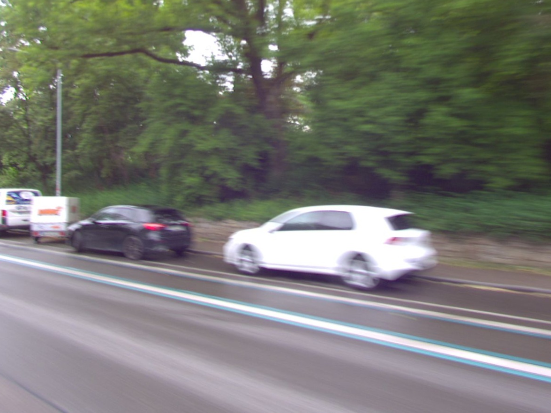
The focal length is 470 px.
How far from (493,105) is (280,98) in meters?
9.44

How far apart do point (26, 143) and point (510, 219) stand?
26048mm

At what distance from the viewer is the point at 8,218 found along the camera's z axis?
1850 centimetres

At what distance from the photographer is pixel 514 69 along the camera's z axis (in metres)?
10.1

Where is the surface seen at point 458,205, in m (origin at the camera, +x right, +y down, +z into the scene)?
(4.49, -0.03, 11.71)

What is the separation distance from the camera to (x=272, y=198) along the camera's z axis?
701 inches

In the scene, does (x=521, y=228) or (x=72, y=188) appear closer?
(x=521, y=228)

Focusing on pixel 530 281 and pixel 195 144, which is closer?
pixel 530 281

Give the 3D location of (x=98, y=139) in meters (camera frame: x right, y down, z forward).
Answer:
(-8.79, -3.21, 22.79)

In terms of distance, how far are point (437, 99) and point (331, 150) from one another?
308 centimetres

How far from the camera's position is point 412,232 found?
27.9ft

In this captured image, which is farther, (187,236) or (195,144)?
(195,144)

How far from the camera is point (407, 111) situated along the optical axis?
11311 millimetres

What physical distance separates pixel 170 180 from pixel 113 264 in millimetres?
7138

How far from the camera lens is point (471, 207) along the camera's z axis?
11495 mm

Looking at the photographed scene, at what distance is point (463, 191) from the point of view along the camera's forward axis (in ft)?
45.7

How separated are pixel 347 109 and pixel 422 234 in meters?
4.14

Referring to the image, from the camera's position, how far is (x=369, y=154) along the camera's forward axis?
12.4 meters

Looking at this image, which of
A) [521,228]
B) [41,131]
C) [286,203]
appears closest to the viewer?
[521,228]

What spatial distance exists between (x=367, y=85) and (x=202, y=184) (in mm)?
7309

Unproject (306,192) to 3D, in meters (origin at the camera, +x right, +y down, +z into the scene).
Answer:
(1.10, -0.50, 16.84)

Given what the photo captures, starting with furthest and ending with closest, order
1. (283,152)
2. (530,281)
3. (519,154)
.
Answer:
(283,152)
(519,154)
(530,281)

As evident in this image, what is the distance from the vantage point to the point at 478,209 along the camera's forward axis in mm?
11412
